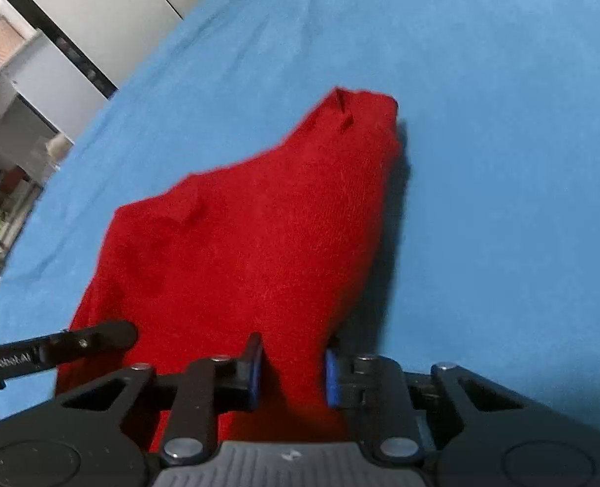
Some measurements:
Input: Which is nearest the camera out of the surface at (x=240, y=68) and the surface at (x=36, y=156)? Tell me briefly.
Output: Should be the surface at (x=240, y=68).
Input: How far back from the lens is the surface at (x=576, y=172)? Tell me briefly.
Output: About 0.162 metres.
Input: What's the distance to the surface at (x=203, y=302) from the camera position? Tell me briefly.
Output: The depth is 0.204 metres.
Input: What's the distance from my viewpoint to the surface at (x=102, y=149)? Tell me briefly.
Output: 0.554 metres or so.
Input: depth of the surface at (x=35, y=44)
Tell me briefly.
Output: It's about 0.705 metres away.
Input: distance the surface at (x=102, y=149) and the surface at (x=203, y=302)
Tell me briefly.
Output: I get 0.491 metres.
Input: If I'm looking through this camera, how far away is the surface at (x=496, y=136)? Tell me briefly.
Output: 0.203 metres from the camera.
